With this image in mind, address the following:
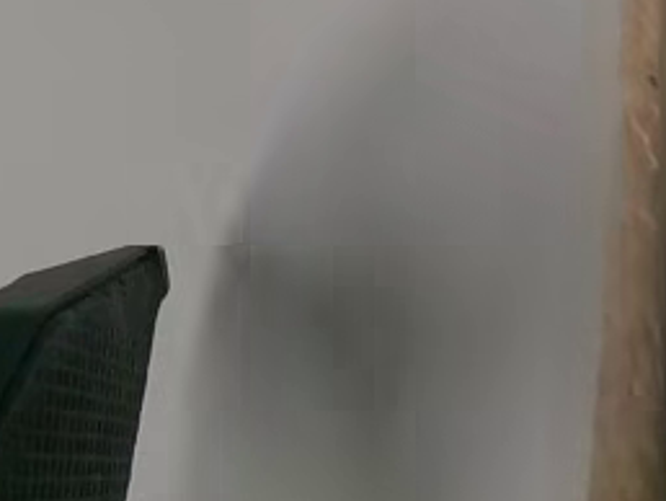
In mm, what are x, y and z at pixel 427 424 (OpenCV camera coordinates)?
(10, 19, 112)

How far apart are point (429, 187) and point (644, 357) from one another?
0.03 metres

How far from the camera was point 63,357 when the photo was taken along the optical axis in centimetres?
7.6

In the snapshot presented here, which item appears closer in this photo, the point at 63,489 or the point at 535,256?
the point at 63,489

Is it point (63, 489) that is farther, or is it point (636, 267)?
point (636, 267)

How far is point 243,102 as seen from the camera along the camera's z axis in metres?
0.13

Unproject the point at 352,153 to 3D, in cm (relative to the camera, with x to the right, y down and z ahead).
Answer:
(0.2, -1.2, 12.3)

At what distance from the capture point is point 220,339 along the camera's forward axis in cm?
12.0

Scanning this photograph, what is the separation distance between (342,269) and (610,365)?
32mm

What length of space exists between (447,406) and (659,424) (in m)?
0.02

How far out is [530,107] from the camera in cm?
12.0

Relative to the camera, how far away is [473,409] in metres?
0.11

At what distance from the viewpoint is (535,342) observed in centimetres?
11.2

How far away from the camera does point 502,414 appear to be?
110 mm

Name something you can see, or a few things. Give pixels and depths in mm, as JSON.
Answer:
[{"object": "stick", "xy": [638, 231], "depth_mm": 112}]

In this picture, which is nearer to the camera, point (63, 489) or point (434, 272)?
point (63, 489)

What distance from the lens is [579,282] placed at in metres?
0.11

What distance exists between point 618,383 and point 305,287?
1.46 inches
